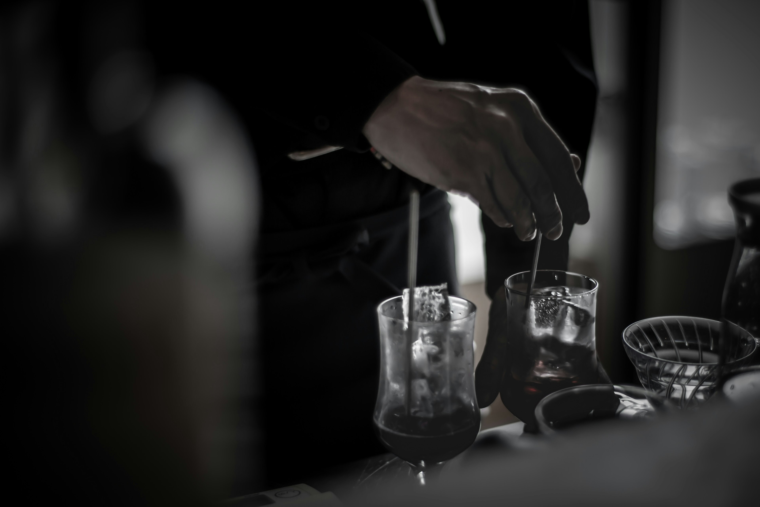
distance from the striped glass bowl @ (683, 355) to the metal stir rod @ (411, 286): 28.0 cm.
width of the metal stir rod @ (411, 286) in scene: 0.5 cm.
the striped glass bowl width: 10.8 cm.
